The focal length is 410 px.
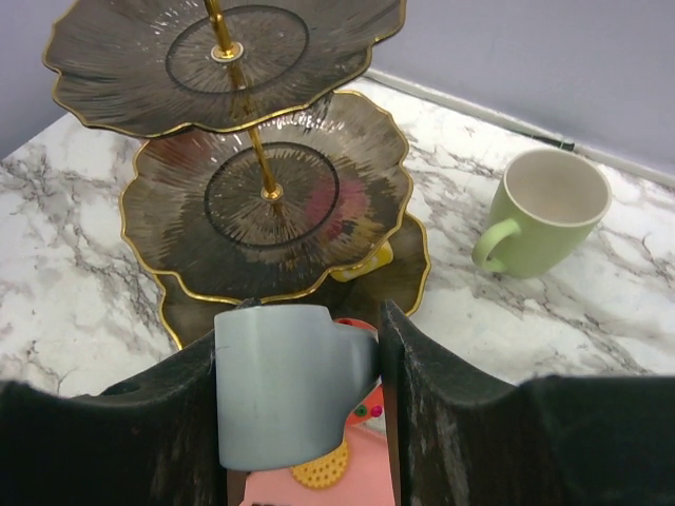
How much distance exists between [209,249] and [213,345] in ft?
0.582

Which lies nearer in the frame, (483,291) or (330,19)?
(330,19)

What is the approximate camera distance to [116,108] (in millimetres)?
176

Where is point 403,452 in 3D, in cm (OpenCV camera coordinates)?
(1.4, 4.4, 9.1)

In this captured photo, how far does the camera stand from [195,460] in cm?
7.5

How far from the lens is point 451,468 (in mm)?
60

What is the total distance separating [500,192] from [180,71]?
25.1 centimetres

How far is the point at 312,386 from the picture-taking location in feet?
0.280

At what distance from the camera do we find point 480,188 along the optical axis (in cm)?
45.5

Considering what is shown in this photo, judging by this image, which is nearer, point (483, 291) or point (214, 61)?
point (214, 61)

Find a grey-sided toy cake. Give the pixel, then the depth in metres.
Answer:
(285, 396), 0.083 metres

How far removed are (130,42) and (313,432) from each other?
21.9 cm

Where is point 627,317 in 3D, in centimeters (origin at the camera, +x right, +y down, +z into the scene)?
(25.8, 5.6, 36.8)

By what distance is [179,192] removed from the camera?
29.4cm

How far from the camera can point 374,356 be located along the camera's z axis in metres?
0.122

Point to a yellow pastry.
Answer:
(379, 257)

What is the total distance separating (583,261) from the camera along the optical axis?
0.400 meters

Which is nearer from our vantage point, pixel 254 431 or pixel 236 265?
pixel 254 431

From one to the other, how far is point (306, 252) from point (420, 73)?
0.396 meters

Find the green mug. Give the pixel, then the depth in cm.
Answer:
(548,206), 36.3 cm
